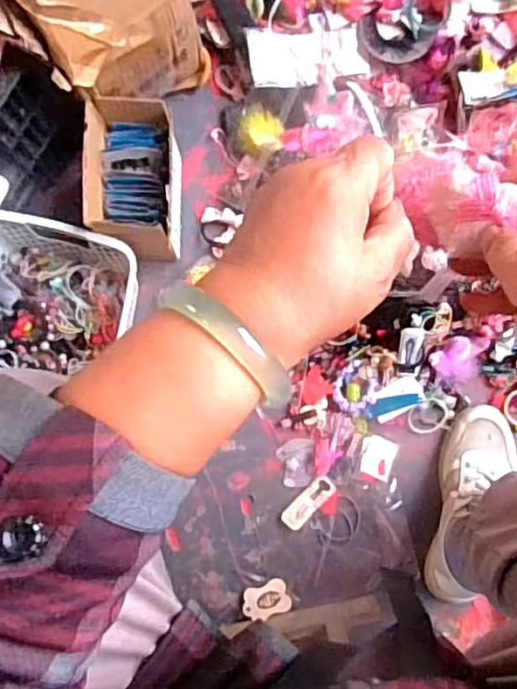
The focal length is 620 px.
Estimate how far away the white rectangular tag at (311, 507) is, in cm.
77.8
